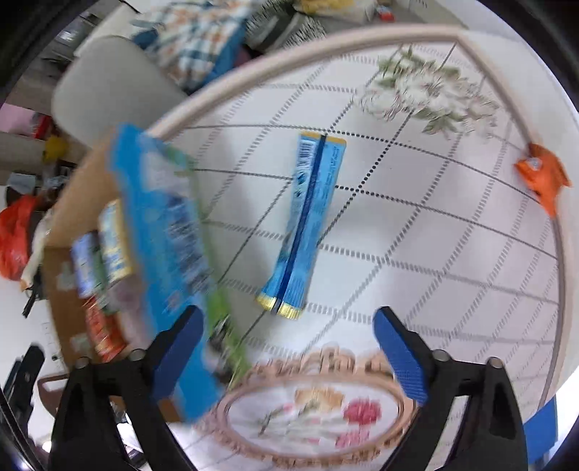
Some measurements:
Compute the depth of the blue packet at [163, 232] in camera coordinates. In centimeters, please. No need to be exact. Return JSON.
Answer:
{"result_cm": 15}
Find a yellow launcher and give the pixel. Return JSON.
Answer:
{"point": null}
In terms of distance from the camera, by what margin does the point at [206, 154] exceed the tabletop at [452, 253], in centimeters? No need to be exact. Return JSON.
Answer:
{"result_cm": 6}
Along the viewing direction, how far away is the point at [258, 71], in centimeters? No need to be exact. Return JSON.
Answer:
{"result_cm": 21}
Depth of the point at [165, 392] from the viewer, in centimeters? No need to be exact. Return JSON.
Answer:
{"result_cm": 6}
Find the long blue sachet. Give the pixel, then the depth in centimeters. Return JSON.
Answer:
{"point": [308, 225], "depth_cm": 19}
